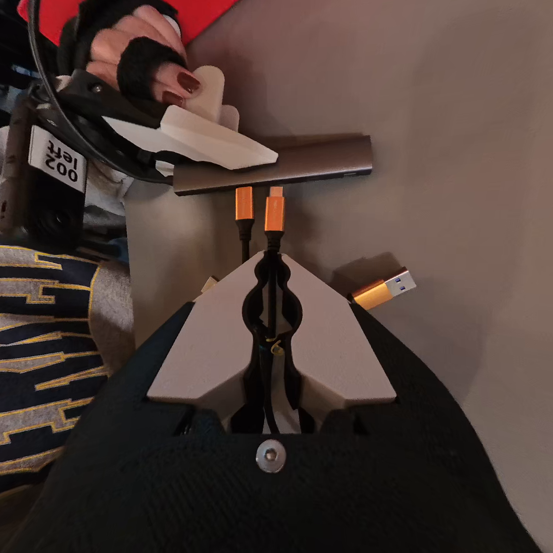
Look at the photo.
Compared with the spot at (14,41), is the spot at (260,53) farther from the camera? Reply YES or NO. NO
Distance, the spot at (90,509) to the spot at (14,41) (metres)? 2.80 metres
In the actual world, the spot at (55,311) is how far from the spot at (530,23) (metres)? 0.41 metres
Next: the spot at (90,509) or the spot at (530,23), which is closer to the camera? The spot at (90,509)
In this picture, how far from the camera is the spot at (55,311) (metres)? 0.27 metres
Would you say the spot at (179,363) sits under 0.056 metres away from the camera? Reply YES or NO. NO
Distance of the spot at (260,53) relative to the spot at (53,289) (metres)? 0.31 metres
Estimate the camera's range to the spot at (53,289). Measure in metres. 0.28 metres
